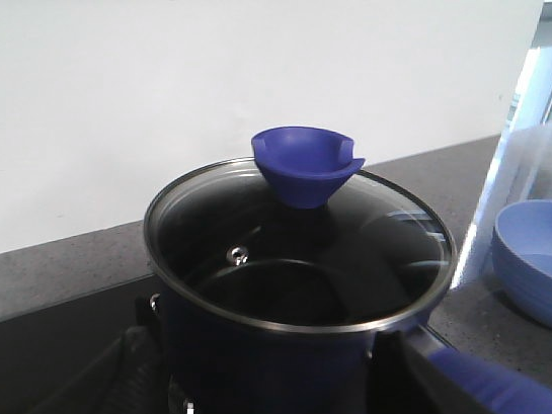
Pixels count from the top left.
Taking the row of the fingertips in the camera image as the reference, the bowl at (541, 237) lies above it.
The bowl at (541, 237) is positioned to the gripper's right.
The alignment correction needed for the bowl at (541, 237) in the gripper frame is 268 mm right and 109 mm down.
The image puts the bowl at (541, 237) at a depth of 481 mm.
